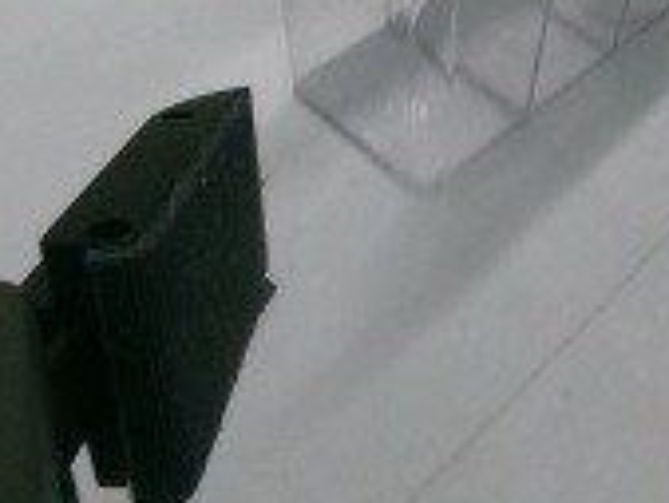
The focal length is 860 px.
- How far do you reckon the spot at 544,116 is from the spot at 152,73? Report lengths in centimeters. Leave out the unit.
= 12.0
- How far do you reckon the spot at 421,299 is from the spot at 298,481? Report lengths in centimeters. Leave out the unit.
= 5.5
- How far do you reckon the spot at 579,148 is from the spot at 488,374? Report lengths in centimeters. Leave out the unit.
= 7.9
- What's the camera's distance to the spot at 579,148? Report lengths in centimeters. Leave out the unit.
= 24.5
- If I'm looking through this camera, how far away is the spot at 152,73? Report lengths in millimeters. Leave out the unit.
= 270
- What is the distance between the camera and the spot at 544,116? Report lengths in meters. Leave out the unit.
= 0.253
